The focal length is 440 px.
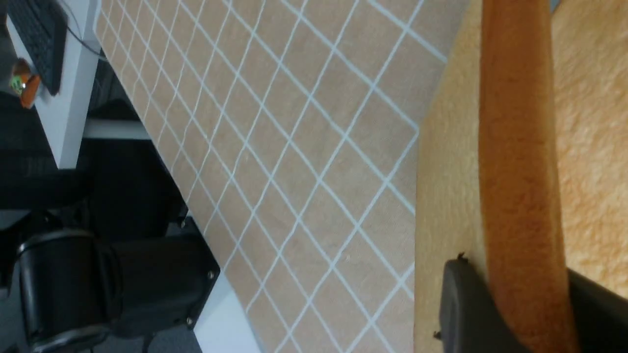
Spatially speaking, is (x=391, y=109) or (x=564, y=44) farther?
(x=391, y=109)

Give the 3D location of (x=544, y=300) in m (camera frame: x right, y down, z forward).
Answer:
(0.041, 0.022, 0.084)

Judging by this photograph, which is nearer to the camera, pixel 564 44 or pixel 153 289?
pixel 564 44

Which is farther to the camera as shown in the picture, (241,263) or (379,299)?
(241,263)

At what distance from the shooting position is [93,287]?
391mm

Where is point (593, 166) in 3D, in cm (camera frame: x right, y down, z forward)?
(12.5, -0.8, 20.6)

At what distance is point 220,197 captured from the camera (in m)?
0.455

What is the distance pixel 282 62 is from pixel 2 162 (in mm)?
1439

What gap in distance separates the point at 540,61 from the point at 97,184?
1.759 m

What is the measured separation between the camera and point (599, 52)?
0.203 metres

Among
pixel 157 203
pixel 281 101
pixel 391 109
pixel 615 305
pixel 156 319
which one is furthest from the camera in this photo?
pixel 157 203

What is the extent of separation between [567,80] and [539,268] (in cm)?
16.2

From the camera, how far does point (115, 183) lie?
4.985ft

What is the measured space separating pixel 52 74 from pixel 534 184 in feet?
3.435

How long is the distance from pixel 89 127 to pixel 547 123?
1.043 meters

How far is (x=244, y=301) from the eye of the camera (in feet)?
1.397

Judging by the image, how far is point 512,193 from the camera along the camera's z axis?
89 mm

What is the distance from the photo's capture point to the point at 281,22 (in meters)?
0.374

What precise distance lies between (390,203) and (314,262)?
9.0cm

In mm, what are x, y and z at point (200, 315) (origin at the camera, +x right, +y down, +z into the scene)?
(-136, 144, 493)

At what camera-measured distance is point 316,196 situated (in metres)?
0.348

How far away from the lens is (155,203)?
1320mm

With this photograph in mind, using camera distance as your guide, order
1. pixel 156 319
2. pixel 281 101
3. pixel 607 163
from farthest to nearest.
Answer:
pixel 156 319 → pixel 281 101 → pixel 607 163
